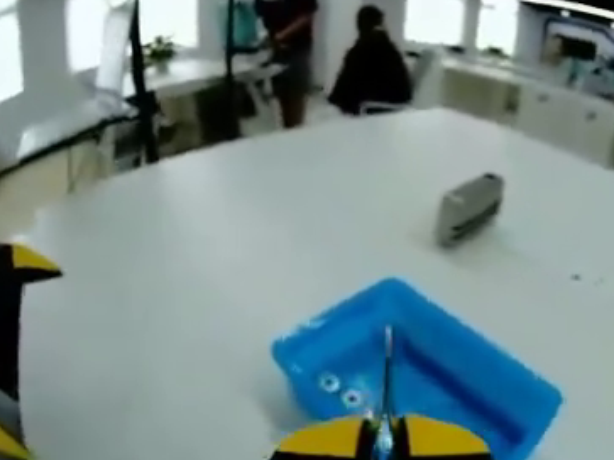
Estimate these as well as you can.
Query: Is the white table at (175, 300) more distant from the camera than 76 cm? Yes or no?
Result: No.
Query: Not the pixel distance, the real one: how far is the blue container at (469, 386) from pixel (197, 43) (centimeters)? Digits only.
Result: 423.4
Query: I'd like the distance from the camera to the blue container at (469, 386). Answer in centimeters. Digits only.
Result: 23.7
